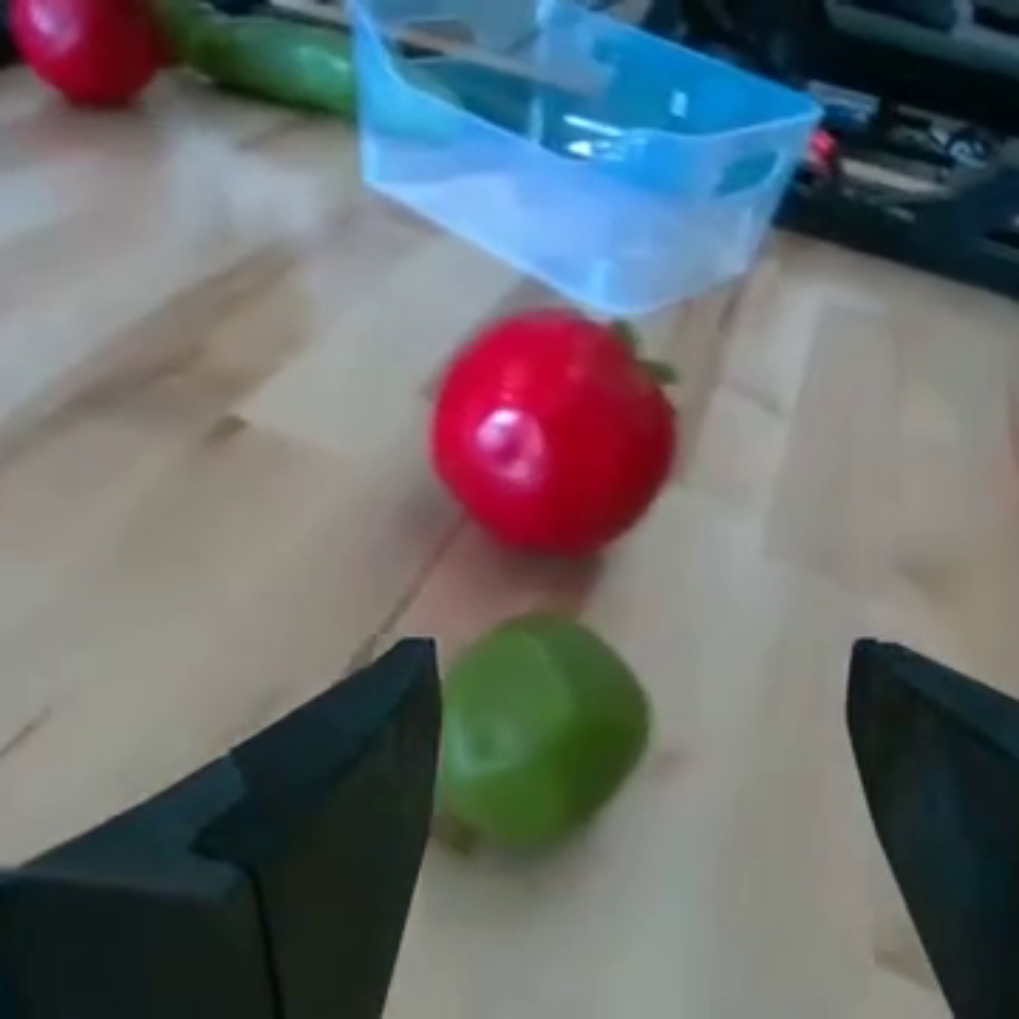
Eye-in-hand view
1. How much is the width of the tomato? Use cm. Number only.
6.1
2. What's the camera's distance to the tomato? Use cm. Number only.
23.6
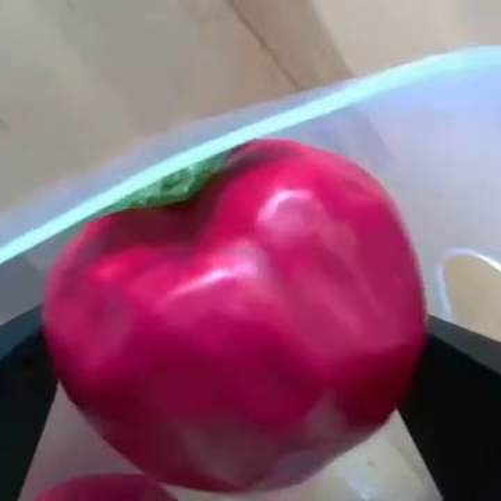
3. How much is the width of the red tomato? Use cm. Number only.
6.8
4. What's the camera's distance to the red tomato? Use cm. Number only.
6.9
